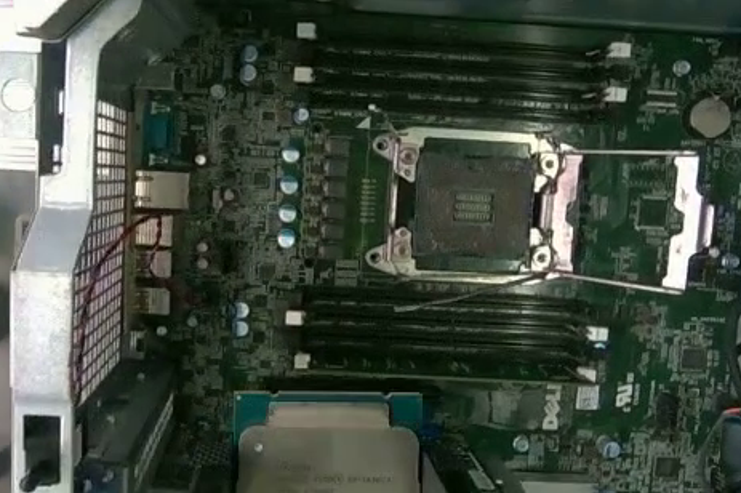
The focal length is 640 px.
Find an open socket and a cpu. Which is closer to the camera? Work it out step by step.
Open socket: at (471, 204), depth ~ 31.6 cm
Cpu: at (327, 484), depth ~ 14.6 cm
Comparison: 14.6 < 31.6
Closer to the camera: cpu
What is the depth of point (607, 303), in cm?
32.4
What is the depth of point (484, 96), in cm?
31.4
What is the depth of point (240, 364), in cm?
32.5
